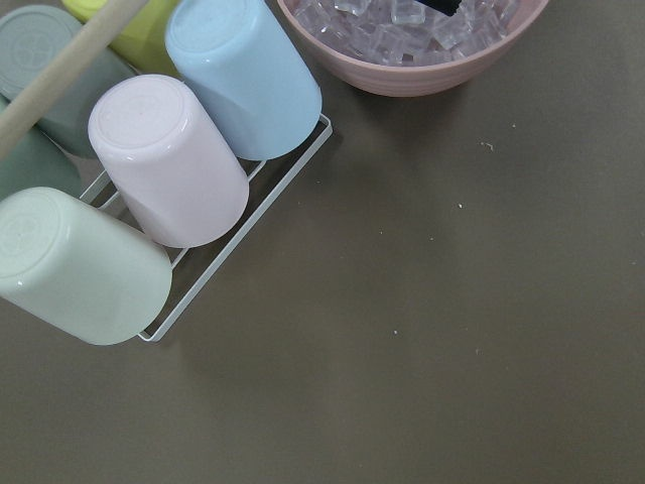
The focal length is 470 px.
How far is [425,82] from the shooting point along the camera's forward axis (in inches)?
12.58

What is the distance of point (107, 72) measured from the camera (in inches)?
11.59

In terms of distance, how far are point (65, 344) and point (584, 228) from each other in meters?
0.429

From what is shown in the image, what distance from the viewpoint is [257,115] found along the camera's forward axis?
0.278 m

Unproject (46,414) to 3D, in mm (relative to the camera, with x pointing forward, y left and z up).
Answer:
(379, 224, -138)

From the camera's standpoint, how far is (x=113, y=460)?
0.365m

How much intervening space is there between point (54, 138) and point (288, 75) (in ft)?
0.537

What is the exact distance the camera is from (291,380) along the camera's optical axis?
0.362m

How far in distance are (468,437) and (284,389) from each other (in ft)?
0.455

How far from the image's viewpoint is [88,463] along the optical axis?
1.203ft

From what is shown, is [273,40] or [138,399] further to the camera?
[138,399]

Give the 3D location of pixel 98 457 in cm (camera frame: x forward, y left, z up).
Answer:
(36.7, 17.6, -16.7)

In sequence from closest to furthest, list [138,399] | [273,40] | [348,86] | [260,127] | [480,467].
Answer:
[273,40], [260,127], [480,467], [138,399], [348,86]

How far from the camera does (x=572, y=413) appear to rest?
0.333 m

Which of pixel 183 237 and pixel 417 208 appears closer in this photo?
pixel 183 237

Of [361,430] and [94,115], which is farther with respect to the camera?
[361,430]

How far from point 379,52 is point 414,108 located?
6.1cm

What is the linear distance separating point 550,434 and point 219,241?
291 mm

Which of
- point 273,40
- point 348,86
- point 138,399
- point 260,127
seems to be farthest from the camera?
point 348,86

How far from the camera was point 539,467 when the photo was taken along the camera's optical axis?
32.7 cm

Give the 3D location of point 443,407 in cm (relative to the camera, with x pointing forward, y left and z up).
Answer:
(34.4, -8.9, -12.0)

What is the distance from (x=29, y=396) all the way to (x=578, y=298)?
0.442m

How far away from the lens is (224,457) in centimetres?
35.5
